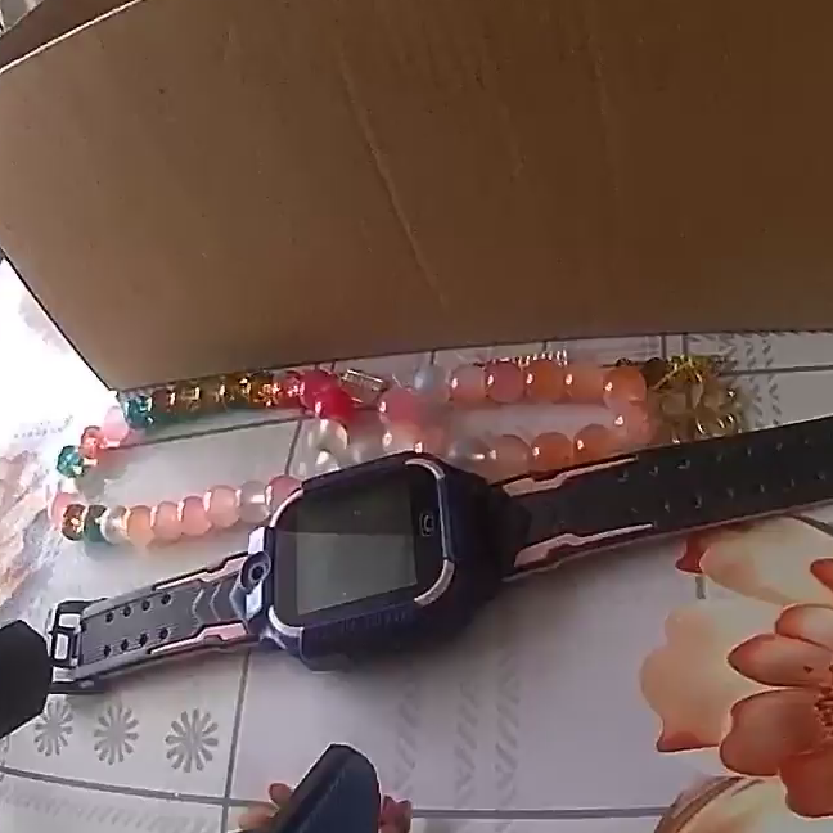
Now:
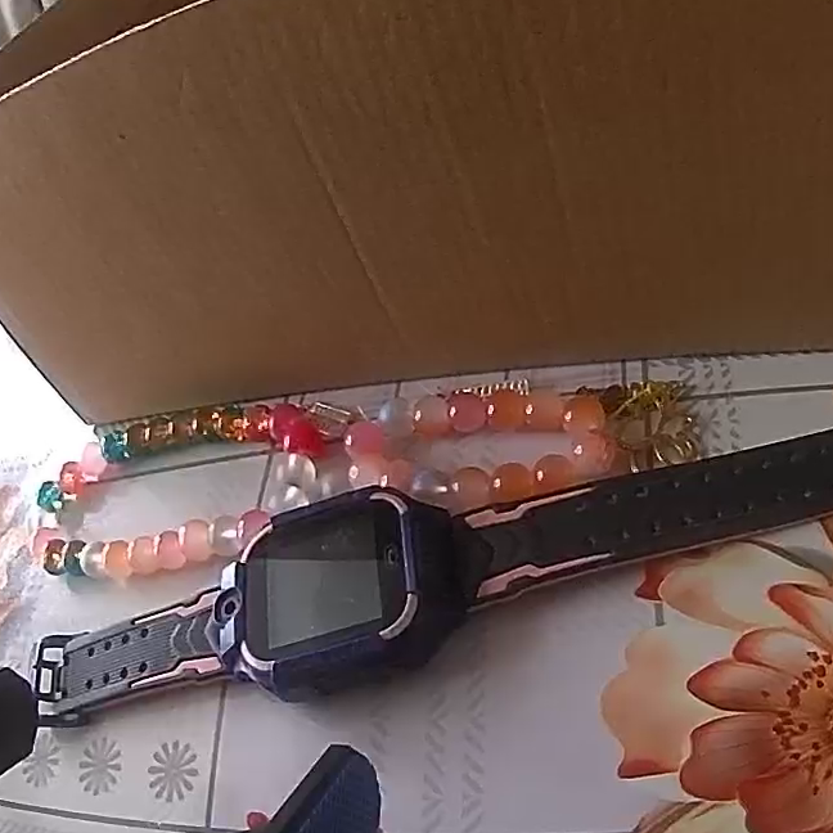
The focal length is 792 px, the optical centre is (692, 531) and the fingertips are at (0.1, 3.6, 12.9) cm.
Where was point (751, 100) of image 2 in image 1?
[805, 73]
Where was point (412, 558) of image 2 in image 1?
[448, 524]
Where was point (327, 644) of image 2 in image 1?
[358, 611]
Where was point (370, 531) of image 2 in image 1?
[404, 497]
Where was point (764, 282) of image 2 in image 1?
[809, 259]
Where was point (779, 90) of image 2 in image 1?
out of view
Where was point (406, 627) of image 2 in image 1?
[442, 594]
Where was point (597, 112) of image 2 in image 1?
[652, 78]
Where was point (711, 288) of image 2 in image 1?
[756, 264]
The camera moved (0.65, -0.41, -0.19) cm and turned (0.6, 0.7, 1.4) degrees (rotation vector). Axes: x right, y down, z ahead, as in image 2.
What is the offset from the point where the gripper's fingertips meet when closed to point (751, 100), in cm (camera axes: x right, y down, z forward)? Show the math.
Same point in image 1: (805, 73)
Lens distortion: too large to triangulate
Estimated depth ≈ 13.6 cm
Right of the camera ≈ 1.1 cm
Down from the camera ≈ -8.3 cm
Offset = (right, down, depth) - fingertips = (1.1, -8.3, 13.6) - (0.1, 3.6, 12.9) = (1.0, -11.9, 0.7) cm
Between the fingers? no
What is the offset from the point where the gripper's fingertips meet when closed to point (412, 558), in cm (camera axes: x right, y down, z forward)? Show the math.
Same point in image 1: (448, 524)
Lens distortion: too large to triangulate
Estimated depth ≈ 15.2 cm
Right of the camera ≈ -5.6 cm
Down from the camera ≈ 0.5 cm
Offset = (right, down, depth) - fingertips = (-5.6, 0.5, 15.2) - (0.1, 3.6, 12.9) = (-5.7, -3.1, 2.3) cm
Between the fingers? no
